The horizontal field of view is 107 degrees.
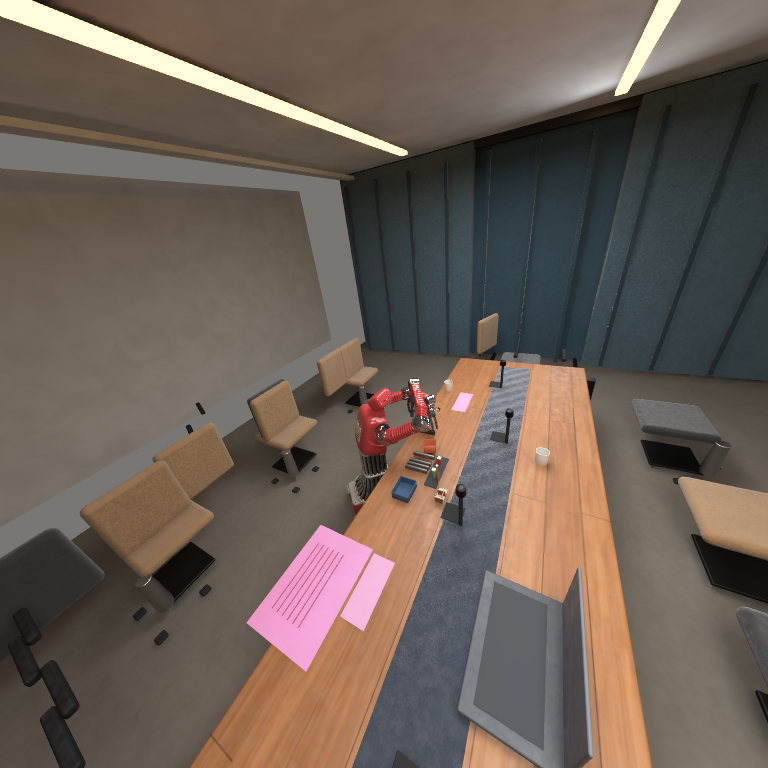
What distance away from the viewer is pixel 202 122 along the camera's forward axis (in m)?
2.336

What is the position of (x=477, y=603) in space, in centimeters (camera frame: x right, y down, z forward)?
(42.6, 100.0, 126.9)

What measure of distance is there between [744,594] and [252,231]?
23.130 ft

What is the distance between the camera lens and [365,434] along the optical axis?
2.136 metres

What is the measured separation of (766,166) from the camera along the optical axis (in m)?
2.834

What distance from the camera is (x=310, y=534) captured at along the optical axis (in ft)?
8.188

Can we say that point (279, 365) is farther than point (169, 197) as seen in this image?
Yes

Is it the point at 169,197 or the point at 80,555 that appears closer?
the point at 80,555

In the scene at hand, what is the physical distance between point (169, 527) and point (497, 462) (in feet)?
8.428

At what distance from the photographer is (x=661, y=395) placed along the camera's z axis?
3.633m

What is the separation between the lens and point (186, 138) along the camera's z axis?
2596 mm

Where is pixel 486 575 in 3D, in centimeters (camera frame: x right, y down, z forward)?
(49.6, 92.7, 134.8)

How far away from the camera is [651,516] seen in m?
2.267

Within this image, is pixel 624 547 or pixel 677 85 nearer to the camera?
pixel 624 547

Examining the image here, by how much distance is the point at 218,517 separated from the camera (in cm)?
278.2

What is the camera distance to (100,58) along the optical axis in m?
1.491

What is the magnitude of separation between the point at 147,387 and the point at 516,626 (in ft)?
16.318

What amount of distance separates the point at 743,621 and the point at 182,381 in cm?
591.2

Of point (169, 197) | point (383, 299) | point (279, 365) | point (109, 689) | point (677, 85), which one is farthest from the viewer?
point (279, 365)

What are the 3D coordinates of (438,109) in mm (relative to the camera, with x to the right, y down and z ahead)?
(533, -2684, 2724)

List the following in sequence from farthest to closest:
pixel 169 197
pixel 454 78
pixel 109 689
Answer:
pixel 169 197
pixel 454 78
pixel 109 689

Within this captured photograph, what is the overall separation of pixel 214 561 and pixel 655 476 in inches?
158.72

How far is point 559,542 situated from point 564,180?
4456 mm
